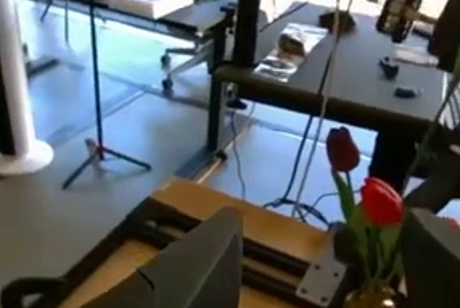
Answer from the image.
Please tell me whether the white cylinder stand at pixel (21,154) or the red tulip at pixel (381,200) is farther from the camera.

the white cylinder stand

Planning a pinch grasp on the red tulip at pixel (381,200): how wide is it?

0.03 metres

I want to know how far the red tulip at pixel (381,200) is from the white cylinder stand at pixel (21,154).

2.38 metres

